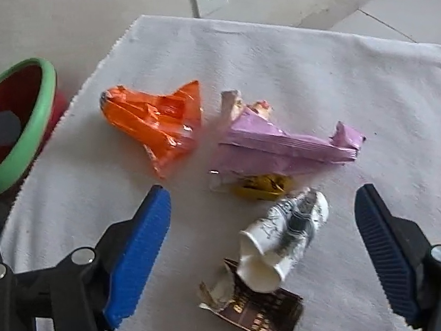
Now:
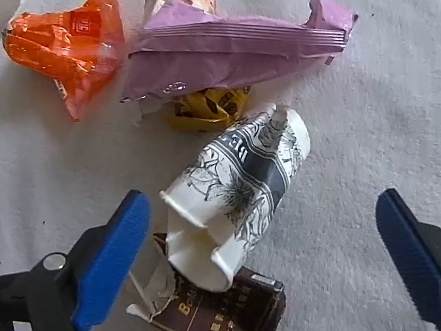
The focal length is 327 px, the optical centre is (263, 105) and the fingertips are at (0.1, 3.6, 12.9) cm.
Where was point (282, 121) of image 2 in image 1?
[313, 198]
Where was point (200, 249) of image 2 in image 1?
[259, 268]
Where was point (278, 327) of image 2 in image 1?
[296, 326]
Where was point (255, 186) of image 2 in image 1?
[295, 234]
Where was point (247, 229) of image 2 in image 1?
[293, 254]
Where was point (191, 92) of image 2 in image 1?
[261, 175]
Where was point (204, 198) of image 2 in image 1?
[267, 237]
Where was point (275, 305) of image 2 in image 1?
[298, 308]
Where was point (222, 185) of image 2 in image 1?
[278, 231]
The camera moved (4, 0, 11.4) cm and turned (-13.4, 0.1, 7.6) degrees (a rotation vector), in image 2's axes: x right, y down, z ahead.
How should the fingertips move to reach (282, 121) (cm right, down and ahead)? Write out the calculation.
In image 1: (313, 198)
Lens distortion: too large to triangulate
Estimated depth ~ 16.5 cm
Right of the camera = (x - centre x) * depth / focal length = (282 - 263) * 16.5 / 327 = 1.0 cm
Down from the camera = (y - centre y) * depth / focal length = (121 - 105) * 16.5 / 327 = 0.8 cm
From the fingertips = (right, down, depth) - fingertips = (1.0, 0.8, 16.5) - (0.1, 3.6, 12.9) = (0.9, -2.8, 3.6) cm
Between the fingers? no
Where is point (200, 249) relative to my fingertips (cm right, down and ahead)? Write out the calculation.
In image 1: (259, 268)
Lens distortion: too large to triangulate
Estimated depth ~ 13.1 cm
Right of the camera ~ -2.7 cm
Down from the camera ~ 6.3 cm
From the fingertips = (right, down, depth) - fingertips = (-2.7, 6.3, 13.1) - (0.1, 3.6, 12.9) = (-2.8, 2.7, 0.2) cm
Between the fingers? no
